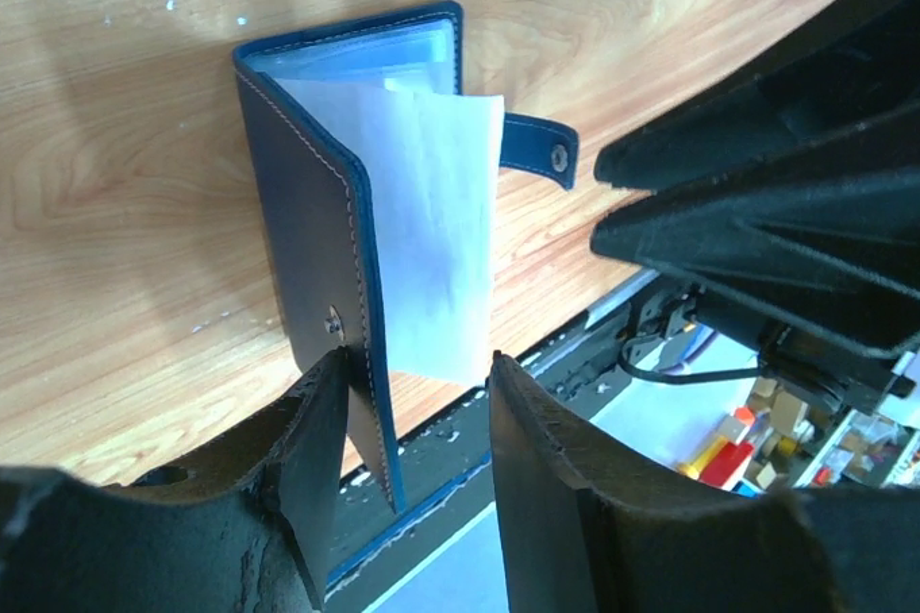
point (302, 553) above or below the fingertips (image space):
below
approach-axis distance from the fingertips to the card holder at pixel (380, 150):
3.8 cm
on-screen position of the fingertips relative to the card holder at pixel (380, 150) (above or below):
below
